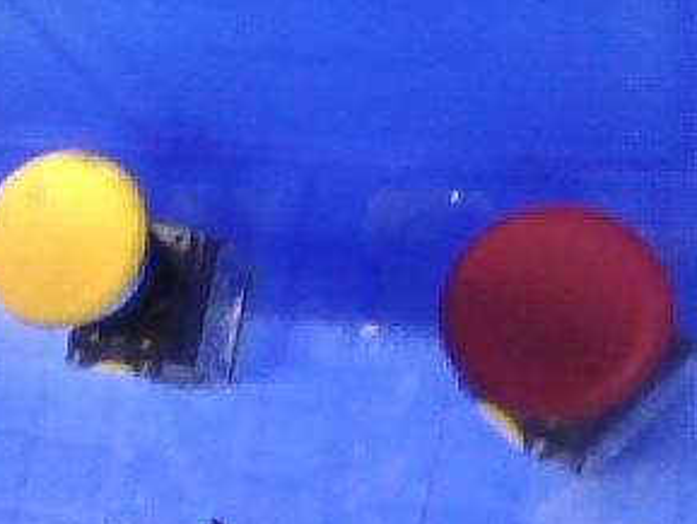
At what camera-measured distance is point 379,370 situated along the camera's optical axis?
29.8 cm

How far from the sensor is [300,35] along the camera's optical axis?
0.252 metres

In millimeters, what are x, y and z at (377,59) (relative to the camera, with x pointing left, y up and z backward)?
(-6, 43, -257)

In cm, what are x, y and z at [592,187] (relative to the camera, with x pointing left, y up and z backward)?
(-5.7, 1.8, -29.6)

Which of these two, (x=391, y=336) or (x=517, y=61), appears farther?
(x=391, y=336)

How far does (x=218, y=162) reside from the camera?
323 mm

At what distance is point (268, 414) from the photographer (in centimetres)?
30.2

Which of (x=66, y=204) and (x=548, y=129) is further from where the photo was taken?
(x=548, y=129)

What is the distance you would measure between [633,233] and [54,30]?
0.446 feet

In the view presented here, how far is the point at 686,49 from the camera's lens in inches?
9.28

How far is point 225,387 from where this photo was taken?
307 mm

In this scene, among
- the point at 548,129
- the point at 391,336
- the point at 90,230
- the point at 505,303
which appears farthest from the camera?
the point at 391,336

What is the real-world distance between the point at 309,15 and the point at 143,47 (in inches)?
1.81

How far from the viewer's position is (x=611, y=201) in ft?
0.968

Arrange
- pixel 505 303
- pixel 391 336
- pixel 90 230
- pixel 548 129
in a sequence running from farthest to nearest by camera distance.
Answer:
pixel 391 336
pixel 548 129
pixel 90 230
pixel 505 303

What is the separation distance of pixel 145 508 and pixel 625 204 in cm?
14.0

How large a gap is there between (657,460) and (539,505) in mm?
28

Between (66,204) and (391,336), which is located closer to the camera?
(66,204)

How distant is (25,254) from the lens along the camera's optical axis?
9.57 inches

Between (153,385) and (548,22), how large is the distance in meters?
0.142

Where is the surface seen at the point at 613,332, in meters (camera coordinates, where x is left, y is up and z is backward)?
(-0.045, -0.012, -0.211)

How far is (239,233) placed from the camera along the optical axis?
0.317 meters
